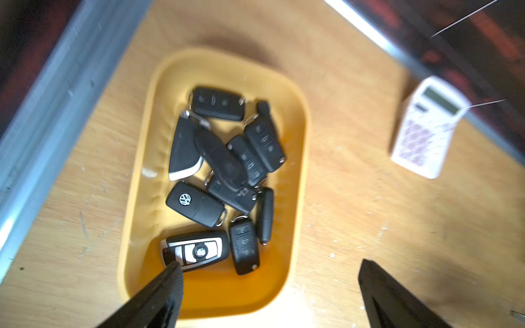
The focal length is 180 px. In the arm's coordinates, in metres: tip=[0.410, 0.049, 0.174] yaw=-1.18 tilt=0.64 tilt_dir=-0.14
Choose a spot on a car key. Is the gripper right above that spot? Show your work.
Car key: pixel (195, 251)
Where the gripper would land: (226, 214)
Error right in the picture ≈ -0.037 m
Error up in the picture ≈ -0.037 m
Picture right, in the arm's axes = (cos(yaw), sin(yaw)) = (cos(-1.18), sin(-1.18)) = (0.381, -0.925)
Picture up, in the arm's axes = (-sin(yaw), cos(yaw)) = (0.925, 0.381)
Move = error right × picture right + error up × picture up = -0.037 × (0.381, -0.925) + (-0.037) × (0.925, 0.381) = (-0.048, 0.020) m
Goal = tip + move = (0.410, 0.049) + (-0.048, 0.020) = (0.362, 0.069) m
Distance to move = √((-0.048)² + 0.020²) = 0.052 m
Lined up (within 0.02 m)? 0.052 ≥ 0.02, so no
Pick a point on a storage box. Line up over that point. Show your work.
Storage box: pixel (216, 292)
Where the gripper would land: (226, 214)
Error right in the picture ≈ -0.013 m
Error up in the picture ≈ -0.080 m
Picture right, in the arm's axes = (cos(yaw), sin(yaw)) = (cos(-1.18), sin(-1.18)) = (0.381, -0.925)
Picture up, in the arm's axes = (-sin(yaw), cos(yaw)) = (0.925, 0.381)
Move = error right × picture right + error up × picture up = -0.013 × (0.381, -0.925) + (-0.080) × (0.925, 0.381) = (-0.079, -0.018) m
Goal = tip + move = (0.410, 0.049) + (-0.079, -0.018) = (0.331, 0.031) m
Distance to move = √((-0.079)² + (-0.018)²) = 0.081 m
Already lined up (within 0.02 m)? 0.081 ≥ 0.02, so no
